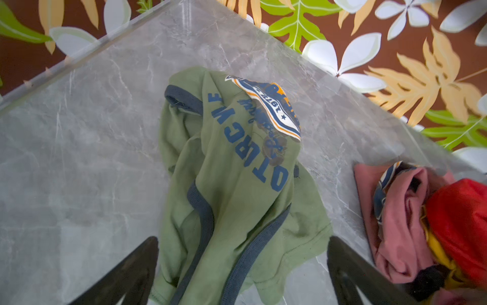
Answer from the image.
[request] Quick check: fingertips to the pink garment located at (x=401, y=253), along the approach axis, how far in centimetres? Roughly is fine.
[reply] 9 cm
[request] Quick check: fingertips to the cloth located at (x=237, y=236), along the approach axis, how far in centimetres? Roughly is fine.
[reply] 6 cm
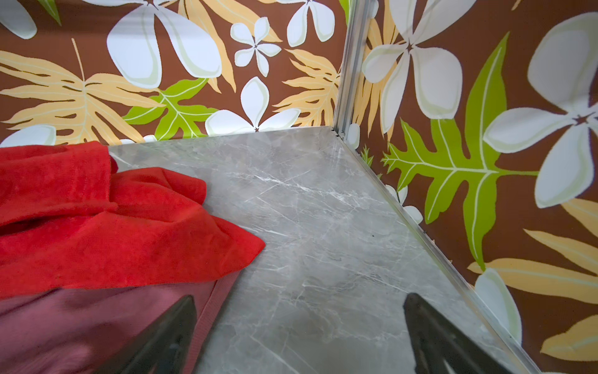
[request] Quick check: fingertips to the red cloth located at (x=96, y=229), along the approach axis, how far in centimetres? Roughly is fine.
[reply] 5 cm
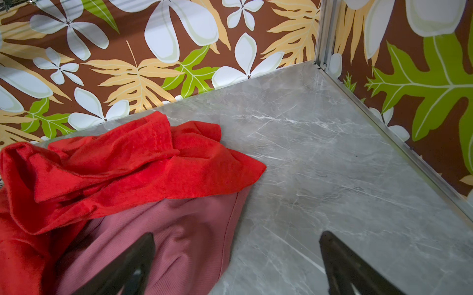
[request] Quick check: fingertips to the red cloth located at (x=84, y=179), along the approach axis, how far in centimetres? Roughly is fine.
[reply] 5 cm
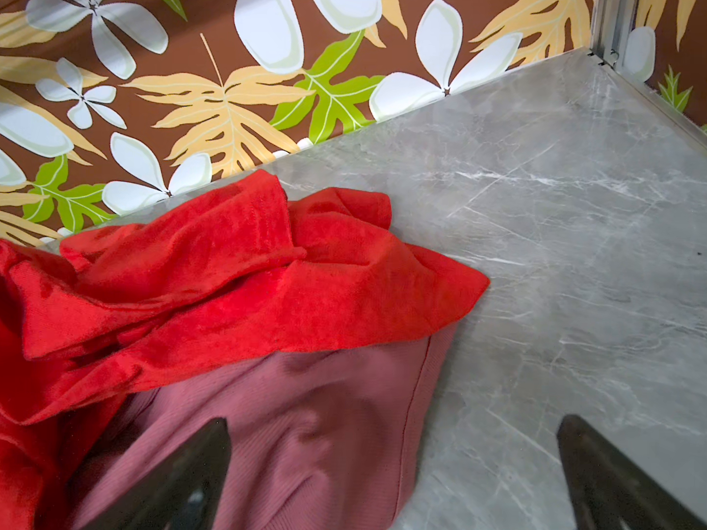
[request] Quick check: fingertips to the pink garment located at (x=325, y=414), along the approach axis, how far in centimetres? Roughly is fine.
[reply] 5 cm
